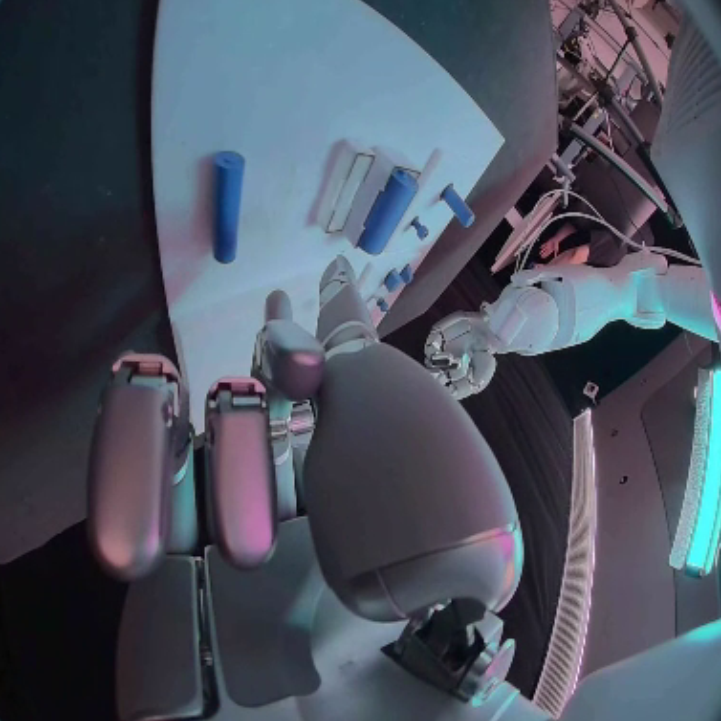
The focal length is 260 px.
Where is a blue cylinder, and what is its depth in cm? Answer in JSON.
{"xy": [228, 167], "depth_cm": 9.7}
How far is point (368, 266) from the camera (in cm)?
29.7
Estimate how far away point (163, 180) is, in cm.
9.1
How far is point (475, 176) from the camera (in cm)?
28.7
